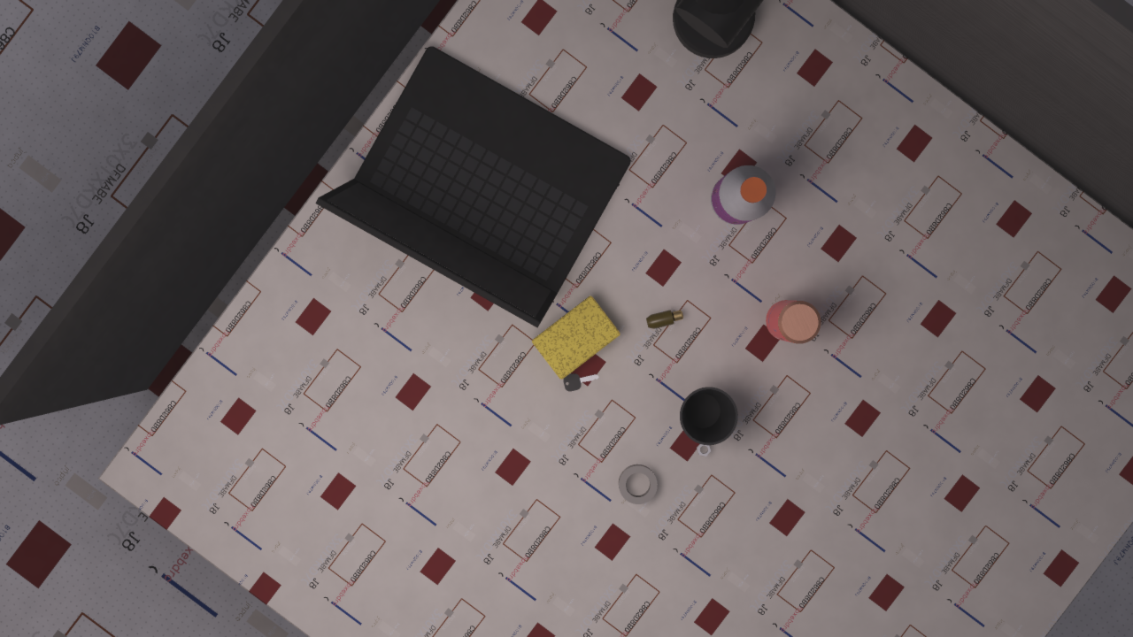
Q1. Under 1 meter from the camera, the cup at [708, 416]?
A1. no

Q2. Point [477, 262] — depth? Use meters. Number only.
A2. 2.10

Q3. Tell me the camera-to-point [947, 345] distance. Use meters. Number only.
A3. 2.19

